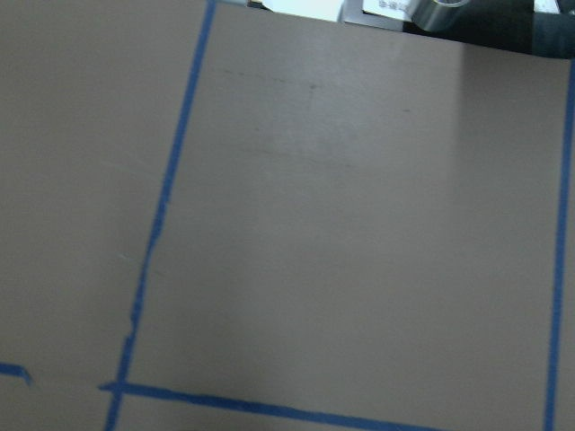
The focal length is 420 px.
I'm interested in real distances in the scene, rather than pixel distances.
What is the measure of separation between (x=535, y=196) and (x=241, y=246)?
1.004ft

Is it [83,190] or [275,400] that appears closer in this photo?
[275,400]

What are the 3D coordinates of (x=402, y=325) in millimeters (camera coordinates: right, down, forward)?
(109, 108, 401)

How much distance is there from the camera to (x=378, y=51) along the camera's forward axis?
0.45 m

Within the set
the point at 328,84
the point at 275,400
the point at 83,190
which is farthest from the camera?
the point at 328,84

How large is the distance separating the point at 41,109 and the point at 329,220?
0.31 m

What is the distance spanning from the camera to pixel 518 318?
0.41 m

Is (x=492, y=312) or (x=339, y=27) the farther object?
(x=339, y=27)

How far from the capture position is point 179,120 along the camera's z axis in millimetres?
426

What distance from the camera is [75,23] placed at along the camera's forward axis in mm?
439

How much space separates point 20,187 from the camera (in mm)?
408

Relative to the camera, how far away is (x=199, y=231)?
0.41 m

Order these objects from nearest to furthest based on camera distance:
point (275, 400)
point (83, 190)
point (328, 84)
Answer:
point (275, 400), point (83, 190), point (328, 84)

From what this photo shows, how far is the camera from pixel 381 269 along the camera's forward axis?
1.342 feet

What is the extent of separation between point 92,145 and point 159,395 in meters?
0.25

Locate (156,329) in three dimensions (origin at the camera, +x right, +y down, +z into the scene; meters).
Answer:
(-0.124, 0.109, 0.390)

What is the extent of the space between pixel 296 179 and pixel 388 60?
6.54 inches

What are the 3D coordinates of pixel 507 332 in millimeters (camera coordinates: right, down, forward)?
(212, 115, 403)

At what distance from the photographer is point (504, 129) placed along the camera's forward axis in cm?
44.0

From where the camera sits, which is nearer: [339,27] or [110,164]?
[110,164]

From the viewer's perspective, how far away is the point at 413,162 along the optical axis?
0.43 meters

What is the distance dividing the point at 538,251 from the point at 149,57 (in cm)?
44.8

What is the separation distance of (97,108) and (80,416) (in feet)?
0.97
